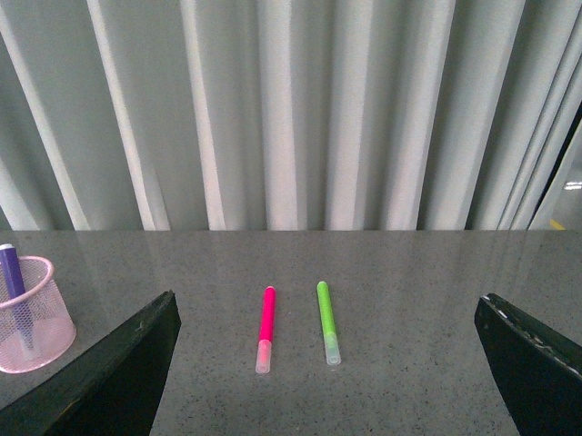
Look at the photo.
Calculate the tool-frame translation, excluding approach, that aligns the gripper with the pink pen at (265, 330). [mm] left: 40 millimetres; down: 262 millimetres
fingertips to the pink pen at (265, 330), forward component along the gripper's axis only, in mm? 237 millimetres
